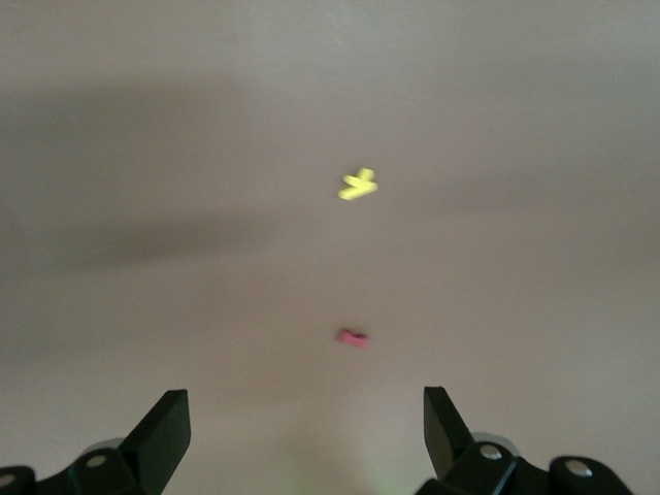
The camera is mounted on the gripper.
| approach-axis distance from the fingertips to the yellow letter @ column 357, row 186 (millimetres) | 227 |
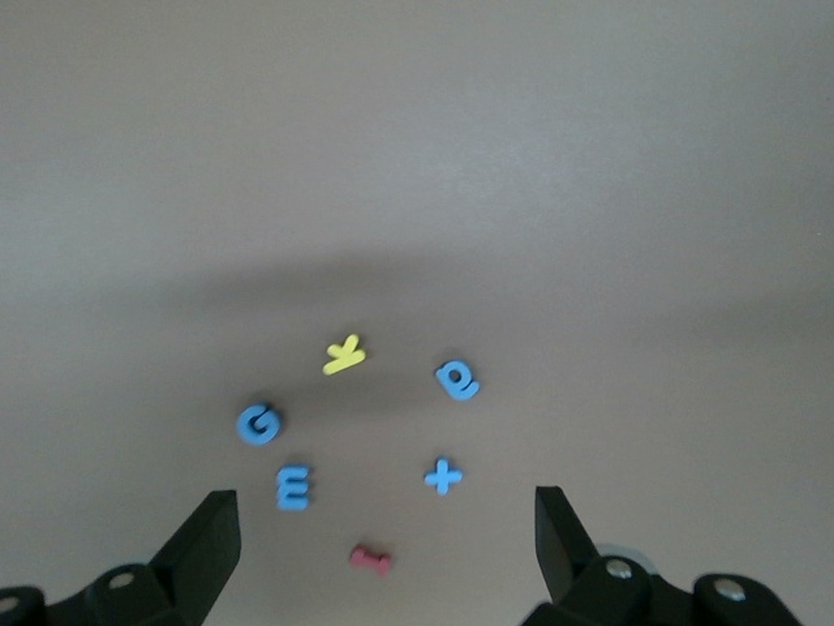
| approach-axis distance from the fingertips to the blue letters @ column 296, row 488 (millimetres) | 236 |
